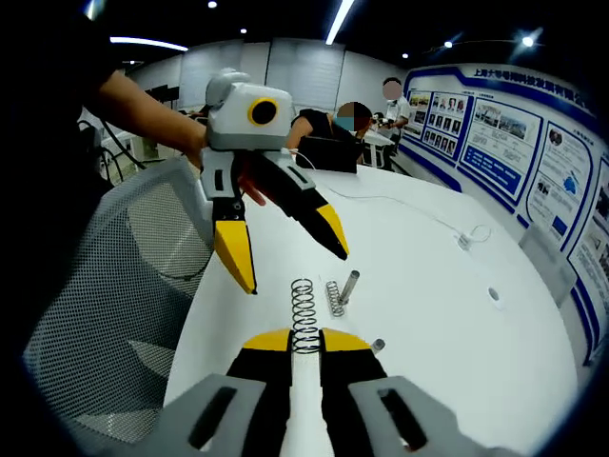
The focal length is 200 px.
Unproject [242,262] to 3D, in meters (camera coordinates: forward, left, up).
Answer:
(0.116, 0.040, -0.016)

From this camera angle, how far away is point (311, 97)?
3716 millimetres

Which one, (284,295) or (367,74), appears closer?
(284,295)

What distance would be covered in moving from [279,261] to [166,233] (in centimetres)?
18.7

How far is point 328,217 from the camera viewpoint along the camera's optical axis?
16.9cm

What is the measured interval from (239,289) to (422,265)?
0.341 metres

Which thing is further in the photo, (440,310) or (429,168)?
(429,168)

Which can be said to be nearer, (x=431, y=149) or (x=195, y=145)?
(x=195, y=145)

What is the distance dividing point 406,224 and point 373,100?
4.599 meters

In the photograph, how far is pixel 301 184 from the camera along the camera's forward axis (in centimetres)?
17.7

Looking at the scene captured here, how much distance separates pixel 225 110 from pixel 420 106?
4306 mm

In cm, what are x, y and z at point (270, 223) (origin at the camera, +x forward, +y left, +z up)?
(39.2, 7.4, 2.5)

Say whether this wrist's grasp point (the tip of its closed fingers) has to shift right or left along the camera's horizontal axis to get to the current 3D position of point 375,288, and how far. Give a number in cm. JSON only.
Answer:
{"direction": "right", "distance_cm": 10.3}

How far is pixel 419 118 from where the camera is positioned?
9.737ft

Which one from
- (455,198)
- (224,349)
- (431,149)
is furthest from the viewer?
(431,149)

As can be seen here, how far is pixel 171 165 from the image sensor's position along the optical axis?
248 mm

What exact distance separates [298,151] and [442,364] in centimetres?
68.0

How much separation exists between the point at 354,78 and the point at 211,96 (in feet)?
15.866

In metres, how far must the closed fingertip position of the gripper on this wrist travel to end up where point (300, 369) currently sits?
0.106

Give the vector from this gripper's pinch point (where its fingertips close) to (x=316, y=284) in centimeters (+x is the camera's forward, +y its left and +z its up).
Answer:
(16.4, -0.9, -0.9)

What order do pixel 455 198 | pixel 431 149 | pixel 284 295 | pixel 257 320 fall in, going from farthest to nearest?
pixel 431 149 → pixel 455 198 → pixel 284 295 → pixel 257 320

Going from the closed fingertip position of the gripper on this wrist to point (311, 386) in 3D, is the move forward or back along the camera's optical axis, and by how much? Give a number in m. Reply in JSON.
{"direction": "forward", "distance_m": 0.047}

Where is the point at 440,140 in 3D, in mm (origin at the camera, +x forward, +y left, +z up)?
(2469, -2152, 1558)

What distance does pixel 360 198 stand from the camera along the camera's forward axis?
0.544 metres

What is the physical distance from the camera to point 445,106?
2134mm

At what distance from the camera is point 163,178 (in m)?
0.238

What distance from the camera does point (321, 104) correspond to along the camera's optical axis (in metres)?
3.803
